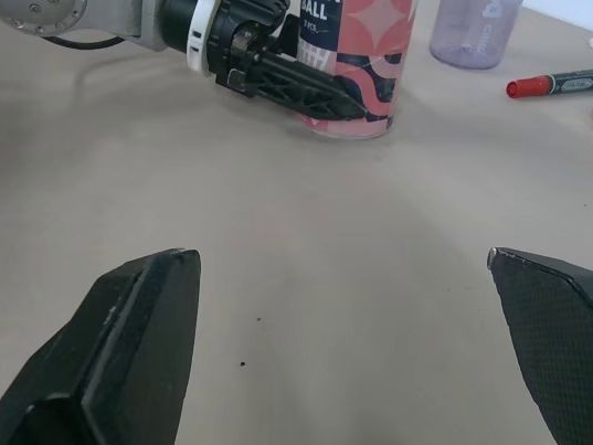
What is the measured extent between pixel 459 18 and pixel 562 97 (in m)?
0.11

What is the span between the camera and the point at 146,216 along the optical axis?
20.7cm

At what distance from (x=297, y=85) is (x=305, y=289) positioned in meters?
0.13

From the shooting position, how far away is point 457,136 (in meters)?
0.29

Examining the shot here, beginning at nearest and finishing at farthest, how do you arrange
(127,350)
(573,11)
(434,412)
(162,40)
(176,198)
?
(127,350), (434,412), (176,198), (162,40), (573,11)

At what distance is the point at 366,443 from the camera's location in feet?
0.43

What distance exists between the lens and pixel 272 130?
0.915ft

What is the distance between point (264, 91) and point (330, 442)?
200mm

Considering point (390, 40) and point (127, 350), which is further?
point (390, 40)

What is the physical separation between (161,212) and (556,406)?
0.588 ft

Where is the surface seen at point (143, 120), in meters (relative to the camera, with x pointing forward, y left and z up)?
(0.278, 0.099, 0.065)

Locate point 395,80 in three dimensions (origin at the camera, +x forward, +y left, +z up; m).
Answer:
(0.263, -0.060, 0.087)

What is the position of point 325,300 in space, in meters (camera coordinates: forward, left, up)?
(0.175, -0.011, -0.032)

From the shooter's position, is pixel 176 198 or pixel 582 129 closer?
pixel 176 198

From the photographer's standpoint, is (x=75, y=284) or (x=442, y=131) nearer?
(x=75, y=284)

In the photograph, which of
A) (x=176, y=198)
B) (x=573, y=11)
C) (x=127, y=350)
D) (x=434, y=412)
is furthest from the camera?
(x=573, y=11)

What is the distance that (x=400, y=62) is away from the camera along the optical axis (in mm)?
257

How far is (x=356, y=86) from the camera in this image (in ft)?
0.84

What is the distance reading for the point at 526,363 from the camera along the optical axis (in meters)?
0.09

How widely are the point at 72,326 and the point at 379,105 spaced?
0.774 feet

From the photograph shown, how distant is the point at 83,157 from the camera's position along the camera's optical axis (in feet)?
0.80

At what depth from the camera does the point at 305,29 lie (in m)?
0.25

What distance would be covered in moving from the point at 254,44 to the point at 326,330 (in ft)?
0.57
